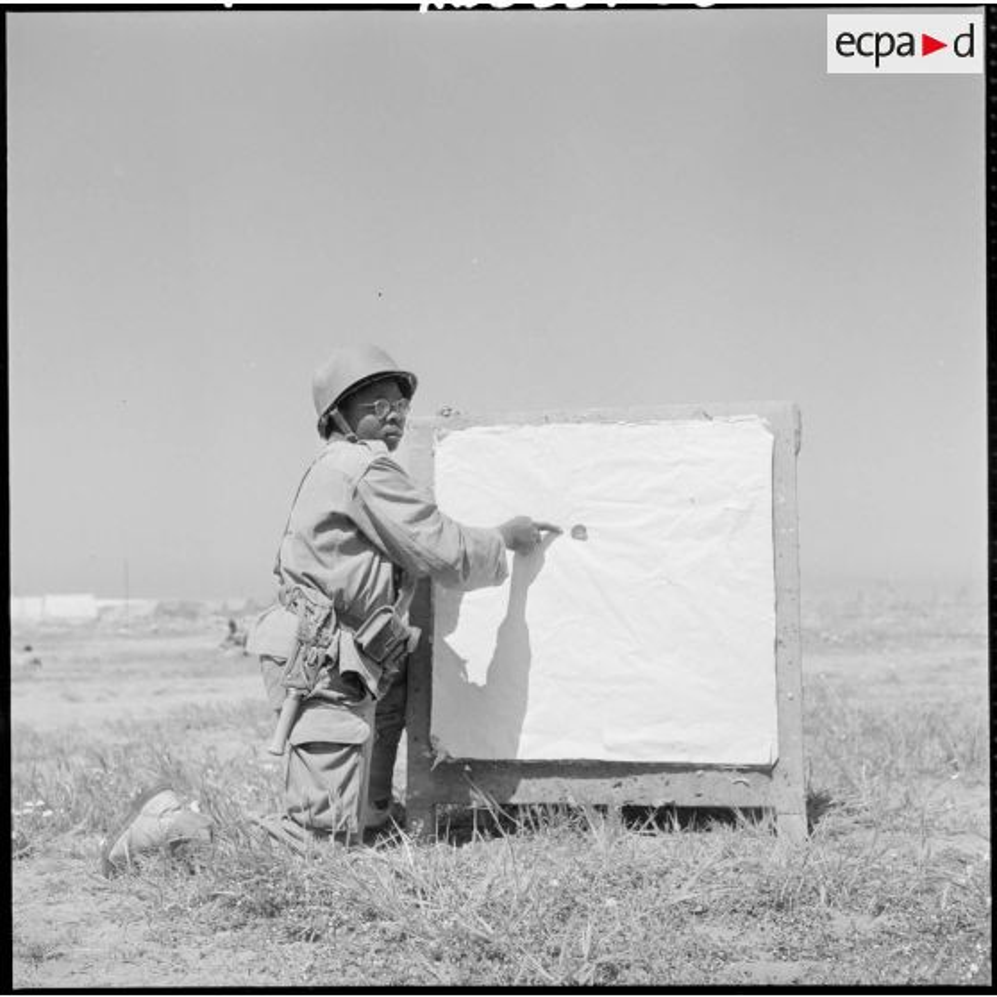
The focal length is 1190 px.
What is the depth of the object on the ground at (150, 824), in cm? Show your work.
Edge pixels: (101, 859), (211, 821)
True size ≈ 34.8 cm
Size in the image = sqrt((211 - 101)^2 + (859 - 821)^2) = 116 px
Distance from the camera = focal length * true size / size in the image = 1190 * 34.8 / 116 = 357.0 cm
